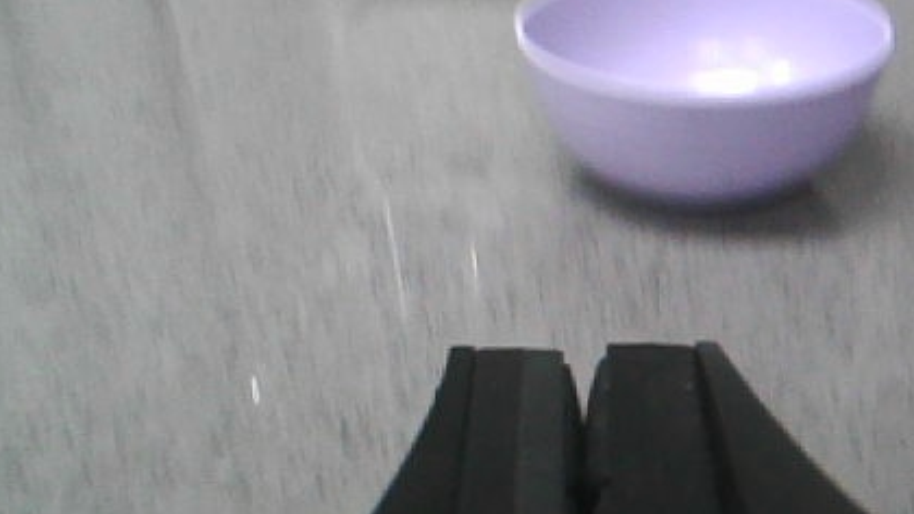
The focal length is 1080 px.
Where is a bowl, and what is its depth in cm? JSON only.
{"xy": [708, 75], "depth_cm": 44.0}
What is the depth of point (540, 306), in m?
0.333
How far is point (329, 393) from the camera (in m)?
0.297
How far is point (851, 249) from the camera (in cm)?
36.0
